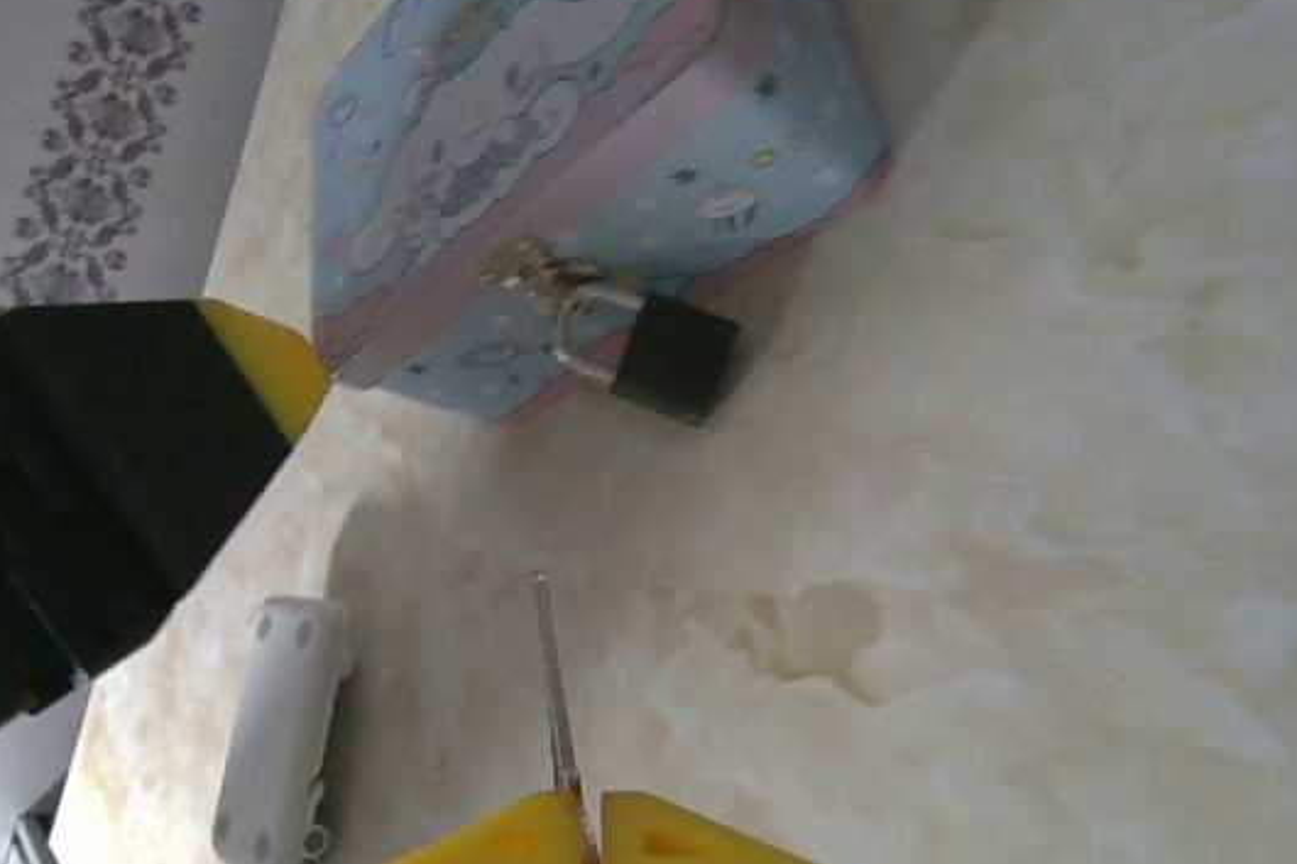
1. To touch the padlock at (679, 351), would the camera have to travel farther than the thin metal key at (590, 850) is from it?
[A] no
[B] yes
B
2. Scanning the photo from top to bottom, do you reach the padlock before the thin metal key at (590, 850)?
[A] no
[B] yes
B
